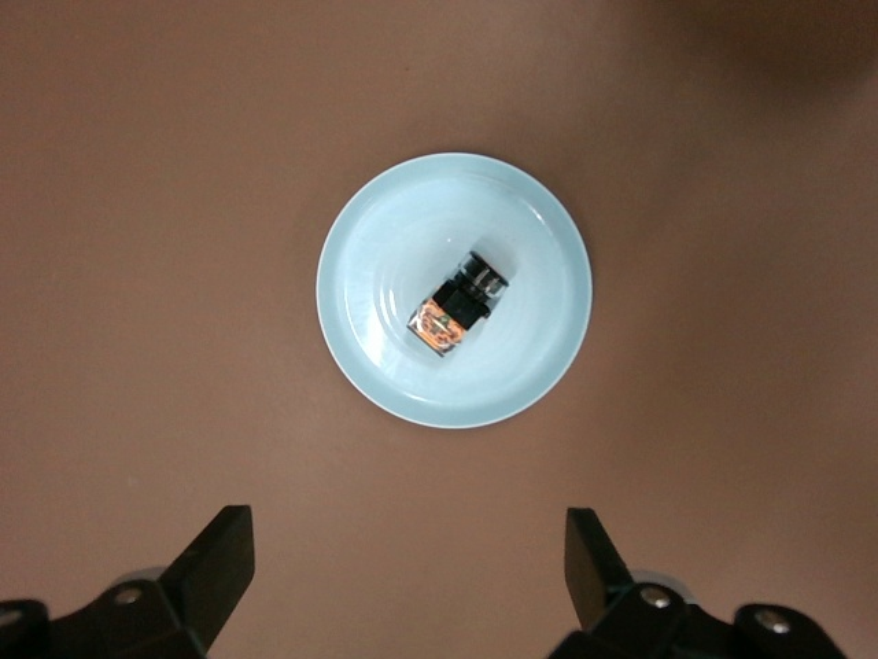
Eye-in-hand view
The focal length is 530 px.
How far into the scene is the light blue plate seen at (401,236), counting from the camera (millimetres)? Roughly is fine. Tell me briefly.
365 millimetres from the camera.
Is moving up or moving down in the wrist cam view what aims the gripper at the light blue plate? Tell me briefly.
Direction: up.
Do you need to move left to be aligned with the light blue plate? (yes/no)
yes
